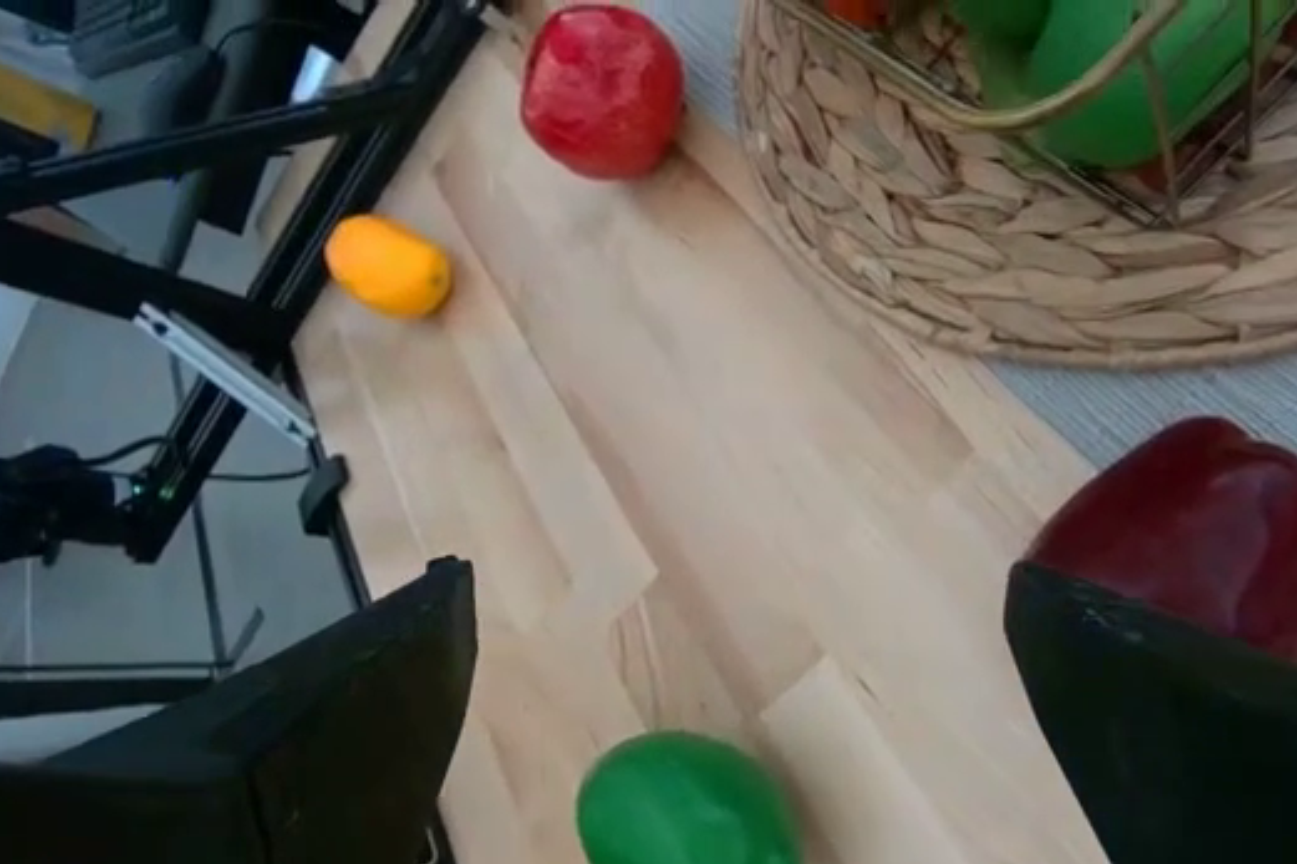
Question: For the dark red pepper at (x=1208, y=526) and the orange fruit at (x=389, y=265) to be equally far from the camera by moving only the dark red pepper at (x=1208, y=526), should the dark red pepper at (x=1208, y=526) go toward the camera or away from the camera?
Answer: away from the camera

Question: Because of the dark red pepper at (x=1208, y=526), which side of the frame is the safe lane, right or left?
Answer: left

Question: Looking at a transparency of this image from the side where it reads correctly, is the dark red pepper at (x=1208, y=526) to the right or left?
Answer: right

Question: If you scatter-plot the objects' pixel coordinates on matplotlib's default y-up axes without inverting them, which of the dark red pepper at (x=1208, y=526) or the orange fruit at (x=389, y=265) is plotted higher?
Answer: the dark red pepper

Question: If the orange fruit at (x=389, y=265) gets towed away from the middle of the image, which side goes first, right or left?
Answer: left

Question: For the orange fruit at (x=389, y=265) to be kept by the crop, which half of the frame should be trimmed off, left or right?
Answer: right

